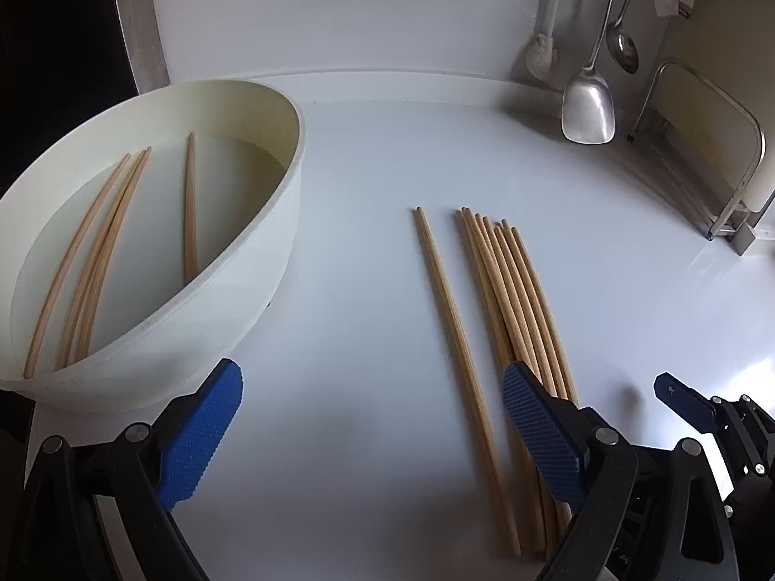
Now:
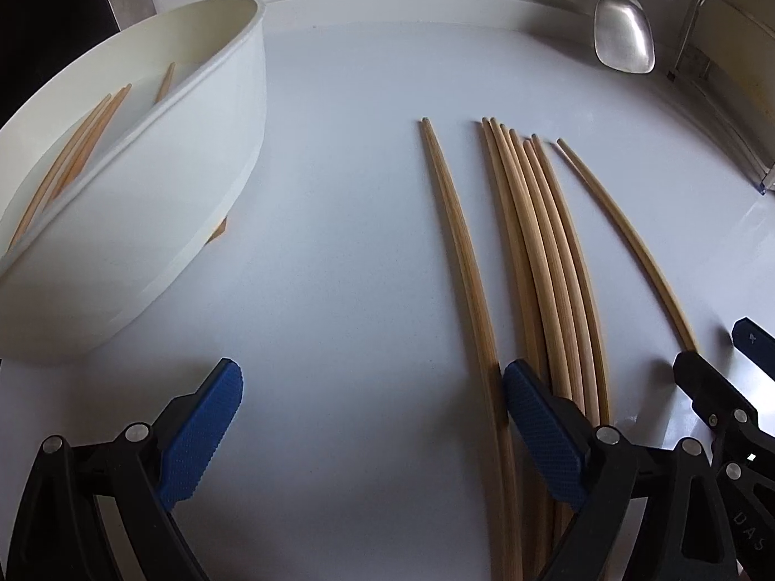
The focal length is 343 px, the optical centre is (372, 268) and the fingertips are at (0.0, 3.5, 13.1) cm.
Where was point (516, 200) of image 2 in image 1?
[492, 281]
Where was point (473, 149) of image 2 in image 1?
[455, 236]
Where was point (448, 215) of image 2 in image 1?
[440, 294]
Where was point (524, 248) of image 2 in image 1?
[503, 323]
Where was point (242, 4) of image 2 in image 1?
[268, 96]
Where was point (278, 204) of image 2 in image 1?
[306, 288]
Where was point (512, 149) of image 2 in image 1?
[485, 235]
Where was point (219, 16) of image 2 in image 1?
[241, 96]
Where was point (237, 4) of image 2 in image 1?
[262, 92]
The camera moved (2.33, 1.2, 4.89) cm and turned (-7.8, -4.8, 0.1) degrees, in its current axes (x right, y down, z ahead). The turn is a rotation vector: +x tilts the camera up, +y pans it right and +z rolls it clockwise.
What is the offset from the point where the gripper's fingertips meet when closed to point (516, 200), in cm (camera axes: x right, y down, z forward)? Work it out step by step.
In image 1: (492, 281)
Lens distortion: too large to triangulate
Depth ~ 14.9 cm
Right of the camera ~ 6.8 cm
Down from the camera ~ -3.2 cm
Offset = (right, down, depth) - fingertips = (6.8, -3.2, 14.9) - (0.0, 3.5, 13.1) = (6.8, -6.7, 1.8) cm
Is that point where the fingertips would close? no
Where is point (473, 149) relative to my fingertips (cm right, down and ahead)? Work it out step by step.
In image 1: (455, 236)
Lens distortion: too large to triangulate
Depth ~ 17.8 cm
Right of the camera ~ 5.7 cm
Down from the camera ~ -6.7 cm
Offset = (right, down, depth) - fingertips = (5.7, -6.7, 17.8) - (0.0, 3.5, 13.1) = (5.7, -10.2, 4.7) cm
Is that point where the fingertips would close? no
